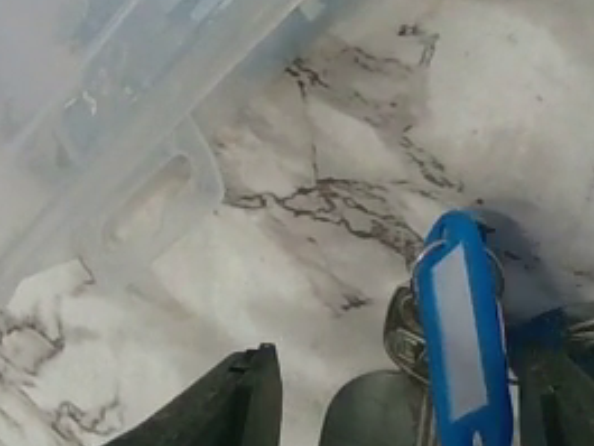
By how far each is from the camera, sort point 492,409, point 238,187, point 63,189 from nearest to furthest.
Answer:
1. point 492,409
2. point 63,189
3. point 238,187

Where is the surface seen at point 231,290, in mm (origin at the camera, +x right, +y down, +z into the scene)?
(-15, 16, 208)

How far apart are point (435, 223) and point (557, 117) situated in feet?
0.097

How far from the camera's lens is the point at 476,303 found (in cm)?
15.1

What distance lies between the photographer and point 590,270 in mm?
151

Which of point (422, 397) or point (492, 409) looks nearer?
point (492, 409)

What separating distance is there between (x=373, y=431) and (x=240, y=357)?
62 millimetres

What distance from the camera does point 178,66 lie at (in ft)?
0.490

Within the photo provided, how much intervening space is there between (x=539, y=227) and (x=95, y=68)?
0.083m

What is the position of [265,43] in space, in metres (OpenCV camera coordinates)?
(-0.006, -0.036, 0.182)

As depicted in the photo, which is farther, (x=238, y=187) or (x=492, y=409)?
(x=238, y=187)

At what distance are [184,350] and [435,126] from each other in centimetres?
9.6

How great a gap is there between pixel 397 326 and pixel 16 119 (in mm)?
84

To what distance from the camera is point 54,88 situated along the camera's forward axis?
0.554 ft

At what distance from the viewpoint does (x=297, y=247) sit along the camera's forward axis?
192mm

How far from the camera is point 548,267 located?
0.512 feet

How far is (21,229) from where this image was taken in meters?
0.191

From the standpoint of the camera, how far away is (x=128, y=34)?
15.3cm

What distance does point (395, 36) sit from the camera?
0.536 feet

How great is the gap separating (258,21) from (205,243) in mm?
82

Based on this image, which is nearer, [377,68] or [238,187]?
[377,68]

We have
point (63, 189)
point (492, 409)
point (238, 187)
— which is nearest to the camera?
point (492, 409)

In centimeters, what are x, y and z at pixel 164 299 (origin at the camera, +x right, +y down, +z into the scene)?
(-3.2, 1.9, 22.4)
